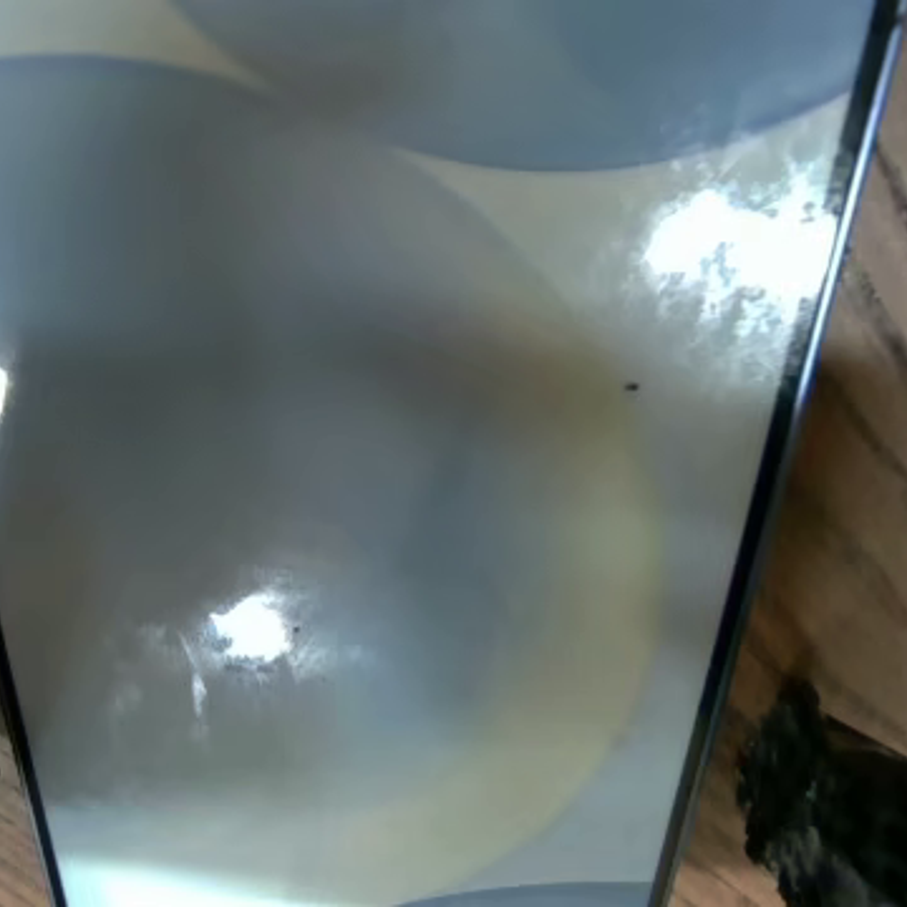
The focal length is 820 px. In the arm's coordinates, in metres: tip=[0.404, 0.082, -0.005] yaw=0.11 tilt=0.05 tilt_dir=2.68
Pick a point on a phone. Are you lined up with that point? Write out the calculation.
Phone: pixel (369, 263)
Spot straight below the gripper: (372, 744)
Offset right in the image ~ -0.001 m
Offset up in the image ~ 0.056 m
Image right, in the arm's axes = (cos(yaw), sin(yaw)) = (cos(0.11), sin(0.11)) = (0.994, 0.110)
Image up, in the arm's axes = (-sin(yaw), cos(yaw)) = (-0.110, 0.994)
Move = offset right * image right + offset up * image up = -0.001 * (0.994, 0.110) + 0.056 * (-0.110, 0.994) = (-0.007, 0.056) m
New position = tip + move = (0.404, 0.082) + (-0.007, 0.056) = (0.397, 0.138) m
Distance to move = sqrt((-0.007)**2 + 0.056**2) = 0.056 m
Lined up (within 0.02 m)? 0.056 >= 0.02, so no
